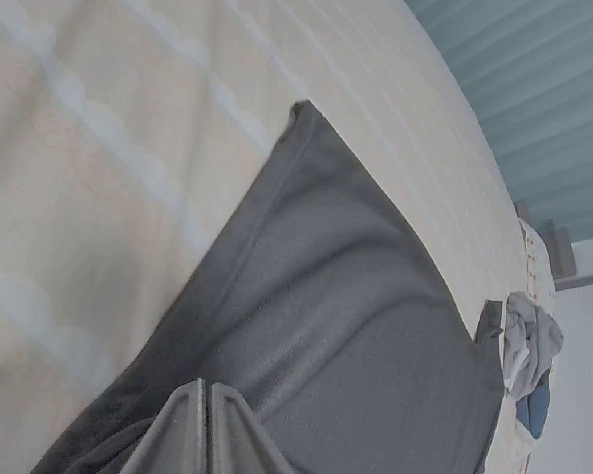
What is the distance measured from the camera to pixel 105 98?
0.11 m

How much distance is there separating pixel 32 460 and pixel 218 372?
8.4 centimetres

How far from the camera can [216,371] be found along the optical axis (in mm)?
120

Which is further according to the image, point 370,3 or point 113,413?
point 370,3

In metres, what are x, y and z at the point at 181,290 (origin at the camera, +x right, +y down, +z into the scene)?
(-0.049, 0.024, 0.120)

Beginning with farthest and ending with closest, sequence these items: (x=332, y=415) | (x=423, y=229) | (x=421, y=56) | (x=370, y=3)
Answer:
1. (x=421, y=56)
2. (x=370, y=3)
3. (x=423, y=229)
4. (x=332, y=415)

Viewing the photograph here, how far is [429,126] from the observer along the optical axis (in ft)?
1.52

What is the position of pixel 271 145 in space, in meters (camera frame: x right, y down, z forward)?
(-0.014, -0.058, 0.184)

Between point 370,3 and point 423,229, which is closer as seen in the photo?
point 423,229

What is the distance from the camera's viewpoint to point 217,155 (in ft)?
0.49

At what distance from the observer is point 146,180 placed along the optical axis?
0.388 feet

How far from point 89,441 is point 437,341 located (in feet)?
1.01

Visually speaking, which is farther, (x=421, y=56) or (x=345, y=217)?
(x=421, y=56)

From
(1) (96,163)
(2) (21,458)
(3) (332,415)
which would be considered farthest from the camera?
(3) (332,415)

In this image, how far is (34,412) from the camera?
6.7 centimetres

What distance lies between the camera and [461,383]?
327 mm

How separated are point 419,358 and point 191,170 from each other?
246 mm

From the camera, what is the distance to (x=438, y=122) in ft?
1.72

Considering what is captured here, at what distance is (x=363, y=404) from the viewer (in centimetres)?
18.9

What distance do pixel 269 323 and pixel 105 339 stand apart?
0.260 ft

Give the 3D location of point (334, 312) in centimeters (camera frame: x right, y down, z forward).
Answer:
(2.4, 4.5, 18.2)

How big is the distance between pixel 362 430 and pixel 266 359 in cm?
10.4

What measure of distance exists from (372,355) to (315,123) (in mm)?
168
